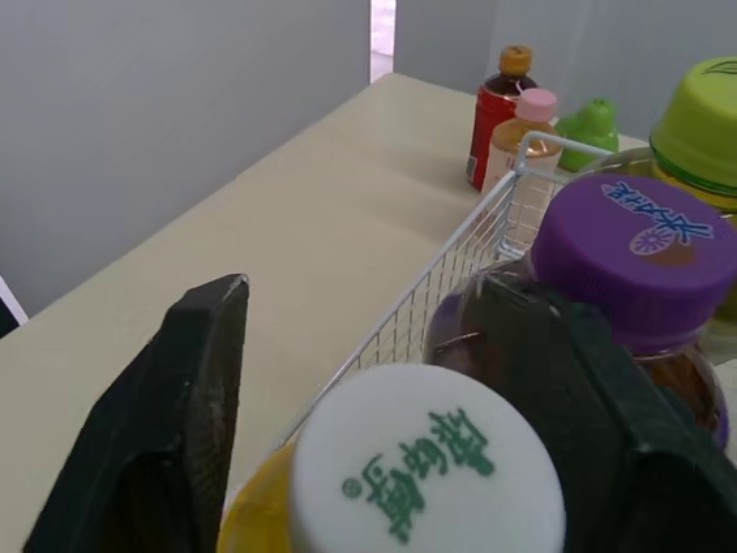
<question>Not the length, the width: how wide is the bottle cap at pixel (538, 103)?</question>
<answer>Probably around 1.2 in.</answer>
